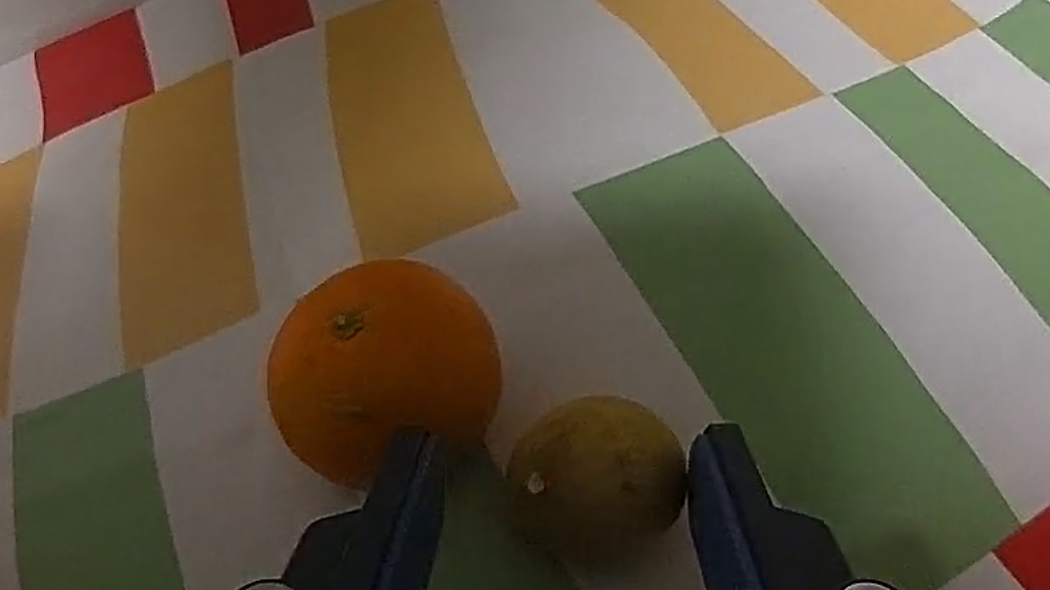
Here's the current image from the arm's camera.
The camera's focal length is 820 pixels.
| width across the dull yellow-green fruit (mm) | 29 |
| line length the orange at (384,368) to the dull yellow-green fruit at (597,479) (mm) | 38 |
